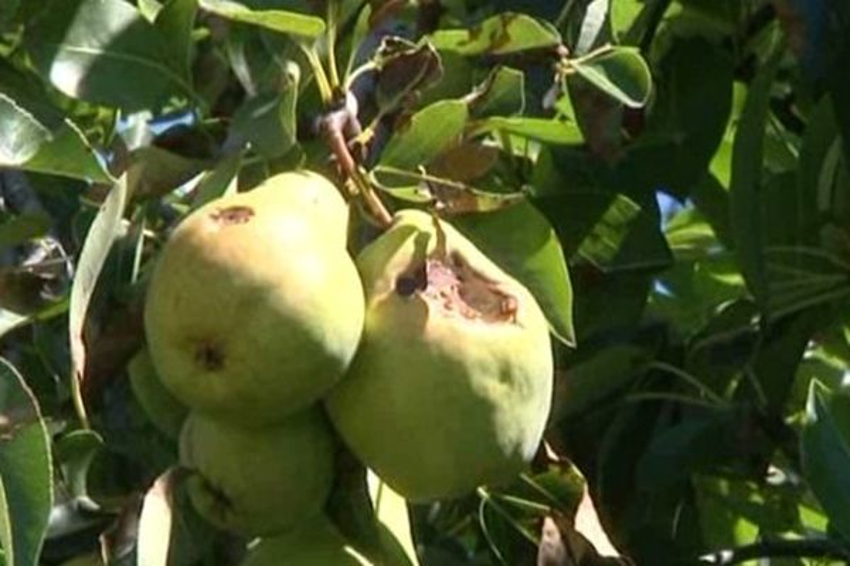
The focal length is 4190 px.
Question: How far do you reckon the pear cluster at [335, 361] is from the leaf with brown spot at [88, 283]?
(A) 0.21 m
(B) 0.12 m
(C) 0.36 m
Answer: B

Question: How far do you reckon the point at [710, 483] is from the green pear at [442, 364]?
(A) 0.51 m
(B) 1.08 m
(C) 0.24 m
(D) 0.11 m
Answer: A

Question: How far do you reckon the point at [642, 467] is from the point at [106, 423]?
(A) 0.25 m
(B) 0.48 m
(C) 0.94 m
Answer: A

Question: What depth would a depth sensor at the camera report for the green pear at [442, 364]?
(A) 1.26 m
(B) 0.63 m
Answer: A

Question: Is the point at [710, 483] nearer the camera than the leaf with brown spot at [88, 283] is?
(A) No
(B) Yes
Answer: A

